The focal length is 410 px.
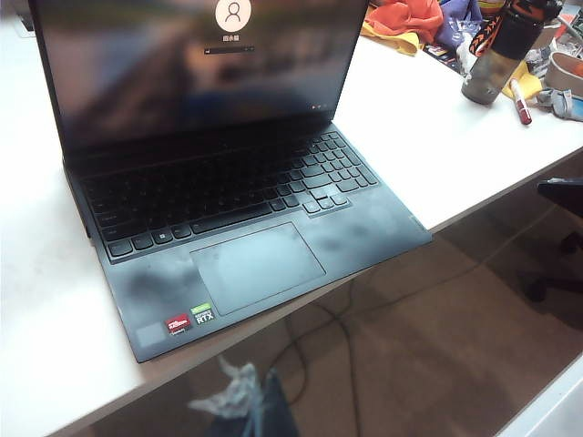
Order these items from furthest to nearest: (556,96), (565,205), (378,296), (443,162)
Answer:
1. (378,296)
2. (556,96)
3. (443,162)
4. (565,205)

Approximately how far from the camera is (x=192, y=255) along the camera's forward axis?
409 mm

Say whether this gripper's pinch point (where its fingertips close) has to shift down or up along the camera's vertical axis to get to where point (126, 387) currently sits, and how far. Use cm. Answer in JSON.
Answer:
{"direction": "down", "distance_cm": 9.7}

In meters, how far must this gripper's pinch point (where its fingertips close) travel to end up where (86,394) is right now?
0.296

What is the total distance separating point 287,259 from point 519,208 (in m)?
1.848

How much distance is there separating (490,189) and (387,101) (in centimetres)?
23.8

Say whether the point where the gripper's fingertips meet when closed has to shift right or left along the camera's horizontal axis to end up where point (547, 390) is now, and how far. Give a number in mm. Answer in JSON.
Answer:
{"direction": "right", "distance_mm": 277}

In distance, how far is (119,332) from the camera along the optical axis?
36.3cm

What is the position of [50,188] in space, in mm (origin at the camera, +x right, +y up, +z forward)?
(-267, 34, 447)

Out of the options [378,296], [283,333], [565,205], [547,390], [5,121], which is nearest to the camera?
[565,205]

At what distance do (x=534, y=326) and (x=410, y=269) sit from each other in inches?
18.88

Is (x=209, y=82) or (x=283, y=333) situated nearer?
(x=209, y=82)

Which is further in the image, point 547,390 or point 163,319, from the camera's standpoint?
point 547,390

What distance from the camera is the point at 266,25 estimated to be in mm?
450

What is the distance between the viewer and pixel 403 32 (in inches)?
36.51

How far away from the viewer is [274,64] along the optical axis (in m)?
0.491

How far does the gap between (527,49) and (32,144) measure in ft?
2.603

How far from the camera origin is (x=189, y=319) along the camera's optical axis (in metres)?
0.366

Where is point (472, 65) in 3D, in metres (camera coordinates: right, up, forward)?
(0.354, 0.317, 0.852)

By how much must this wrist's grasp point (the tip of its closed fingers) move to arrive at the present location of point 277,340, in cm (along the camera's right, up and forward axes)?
(-5.5, -32.0, 112.7)

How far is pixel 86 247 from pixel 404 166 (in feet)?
1.439

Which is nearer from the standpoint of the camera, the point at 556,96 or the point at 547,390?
the point at 547,390

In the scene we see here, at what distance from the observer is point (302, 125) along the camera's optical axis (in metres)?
0.591

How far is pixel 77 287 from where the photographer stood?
38.0 centimetres

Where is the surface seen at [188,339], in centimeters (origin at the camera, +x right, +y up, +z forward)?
(-9.5, -10.2, 35.4)

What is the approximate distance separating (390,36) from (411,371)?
0.945 metres

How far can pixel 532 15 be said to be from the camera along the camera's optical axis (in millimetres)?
691
